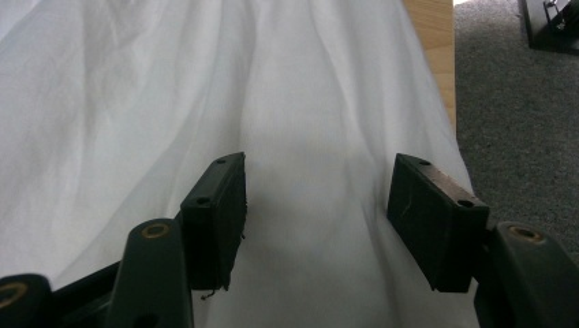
Estimate the camera's range to the spot at column 419, row 152.
109 millimetres

Distance of the spot at column 541, row 151 from the lens?
801 millimetres

Which is nearer to us in this shot, the spot at column 21, row 131 or the spot at column 129, row 14?
the spot at column 21, row 131

depth from camera for the spot at column 447, row 243
69 millimetres

Let me know the depth of the spot at column 474, row 227.
67 millimetres

Let me know the depth of the spot at column 548, row 238.
63 millimetres

I want to know how far the spot at column 419, row 152 is from the spot at column 541, row 151.
942 millimetres

